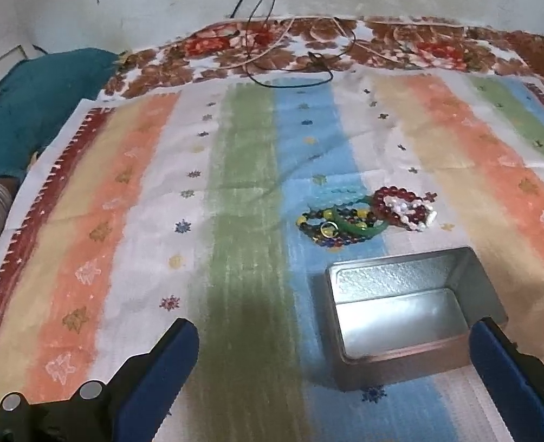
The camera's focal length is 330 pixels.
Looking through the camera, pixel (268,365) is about 10.9 inches away.
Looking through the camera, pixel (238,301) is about 13.0 inches away.
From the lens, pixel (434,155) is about 18.7 inches away.
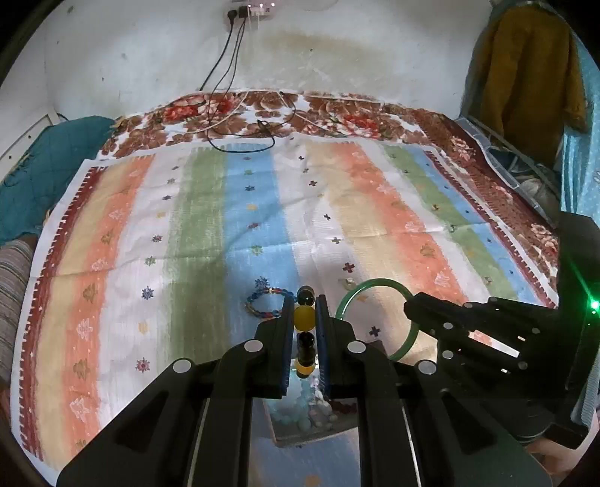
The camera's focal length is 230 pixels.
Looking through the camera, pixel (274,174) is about 20.2 inches away.
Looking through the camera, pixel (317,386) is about 9.8 inches away.
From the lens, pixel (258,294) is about 12.9 inches away.
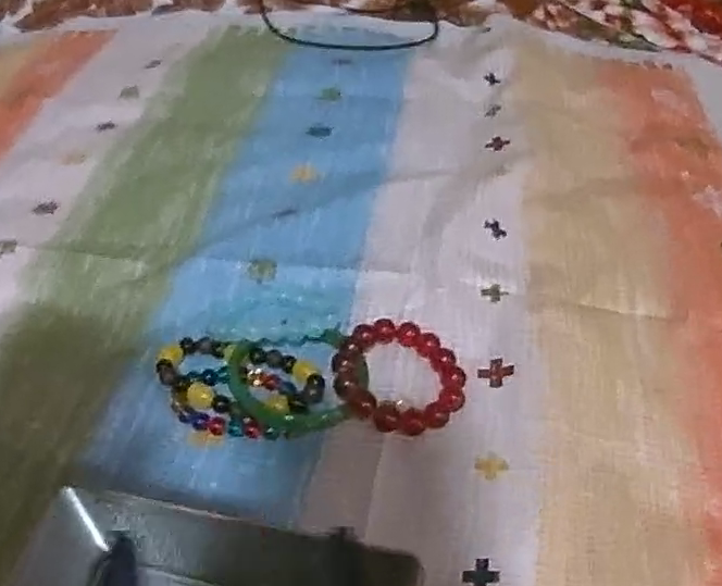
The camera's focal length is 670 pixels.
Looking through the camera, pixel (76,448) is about 12.2 inches away.
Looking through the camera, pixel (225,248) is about 16.6 inches away.
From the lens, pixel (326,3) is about 29.1 inches away.
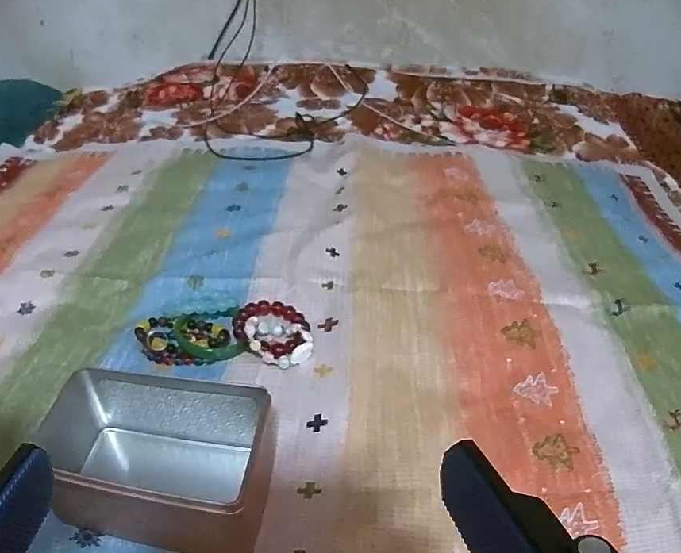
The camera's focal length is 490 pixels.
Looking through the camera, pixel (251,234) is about 23.0 inches away.
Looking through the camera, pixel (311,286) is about 19.2 inches away.
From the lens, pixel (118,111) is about 37.6 inches away.
